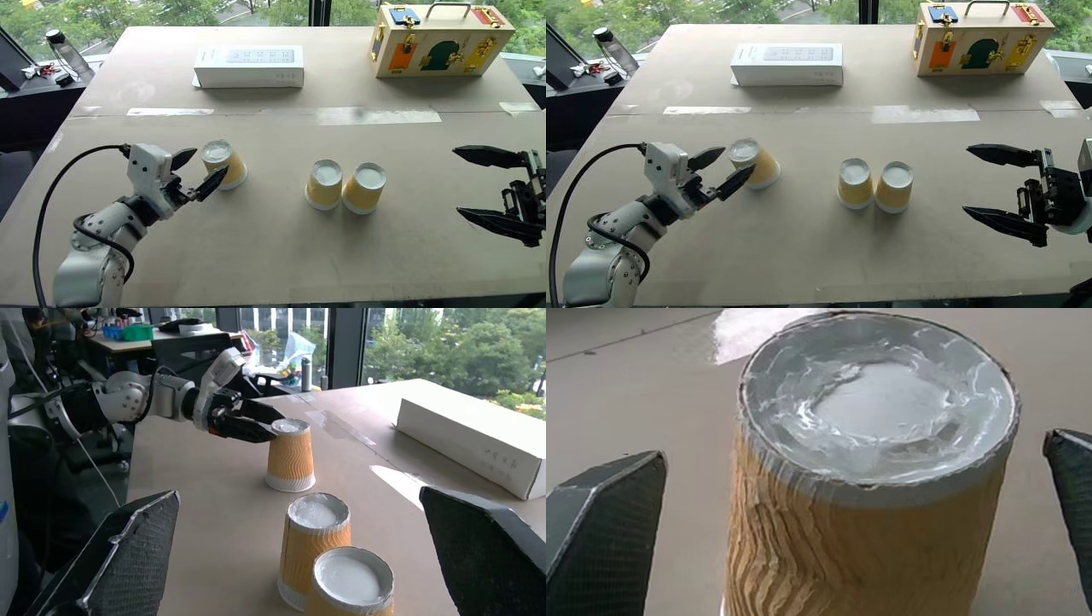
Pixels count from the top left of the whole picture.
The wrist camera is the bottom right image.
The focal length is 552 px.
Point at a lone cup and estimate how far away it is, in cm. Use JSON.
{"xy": [864, 559], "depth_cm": 9.9}
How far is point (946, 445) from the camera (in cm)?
9.6
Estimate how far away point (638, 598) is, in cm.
8.7
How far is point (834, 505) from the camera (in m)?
0.094
